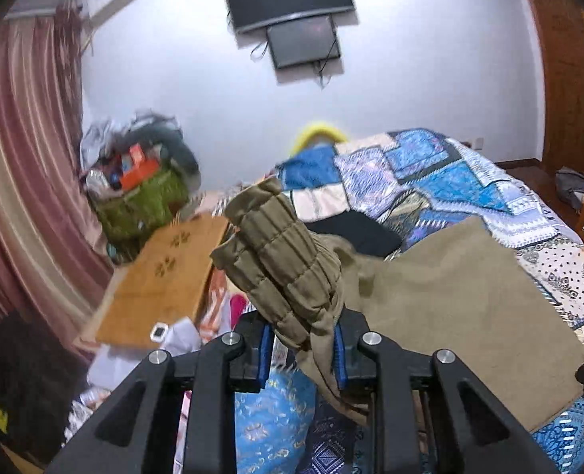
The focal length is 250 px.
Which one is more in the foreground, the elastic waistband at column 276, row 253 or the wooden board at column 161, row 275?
the elastic waistband
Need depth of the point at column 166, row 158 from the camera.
~4.6 ft
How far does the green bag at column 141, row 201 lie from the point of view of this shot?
~4.1 ft
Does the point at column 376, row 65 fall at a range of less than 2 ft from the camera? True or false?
false
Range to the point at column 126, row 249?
~4.8 ft
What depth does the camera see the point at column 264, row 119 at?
~4.7 ft
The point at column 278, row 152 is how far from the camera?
~5.1 ft
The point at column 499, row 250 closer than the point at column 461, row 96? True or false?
true
